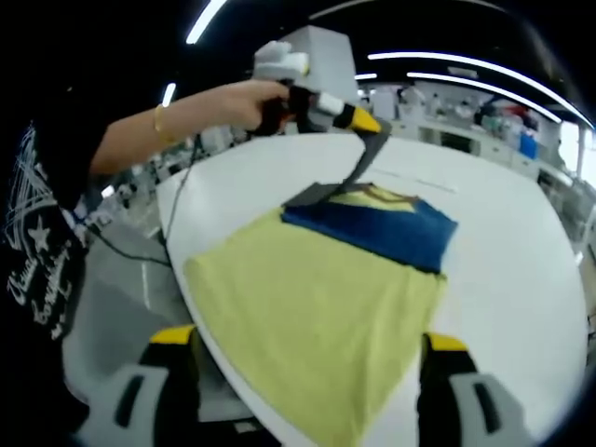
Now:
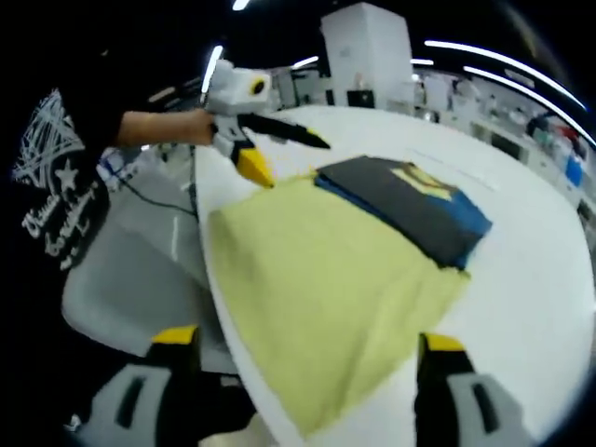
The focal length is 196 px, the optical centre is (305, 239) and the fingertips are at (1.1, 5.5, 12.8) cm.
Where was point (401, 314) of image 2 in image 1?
[393, 325]
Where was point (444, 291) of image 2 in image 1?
[426, 297]
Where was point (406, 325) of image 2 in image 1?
[400, 334]
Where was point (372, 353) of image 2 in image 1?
[375, 366]
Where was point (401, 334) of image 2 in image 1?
[398, 343]
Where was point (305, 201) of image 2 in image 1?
[276, 237]
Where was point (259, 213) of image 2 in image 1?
[233, 254]
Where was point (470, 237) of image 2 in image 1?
[439, 241]
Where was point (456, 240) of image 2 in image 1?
[427, 247]
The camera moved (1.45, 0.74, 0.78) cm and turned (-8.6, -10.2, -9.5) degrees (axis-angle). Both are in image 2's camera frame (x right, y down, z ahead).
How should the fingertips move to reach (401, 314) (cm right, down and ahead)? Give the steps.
Same point in image 1: (393, 325)
Lens distortion: too large to triangulate
Estimated depth ≈ 16.6 cm
Right of the camera ≈ 9.4 cm
Down from the camera ≈ 7.3 cm
From the fingertips = (right, down, depth) − fingertips = (9.4, 7.3, 16.6) − (1.1, 5.5, 12.8) = (8.3, 1.8, 3.8) cm
If I closed now, would that point be between the fingertips? no
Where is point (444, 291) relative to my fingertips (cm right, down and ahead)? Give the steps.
Same point in image 1: (426, 297)
Lens distortion: too large to triangulate
Estimated depth ≈ 17.0 cm
Right of the camera ≈ 15.2 cm
Down from the camera ≈ 5.7 cm
From the fingertips = (right, down, depth) − fingertips = (15.2, 5.7, 17.0) − (1.1, 5.5, 12.8) = (14.1, 0.2, 4.2) cm
If I closed now, would that point be between the fingertips? no
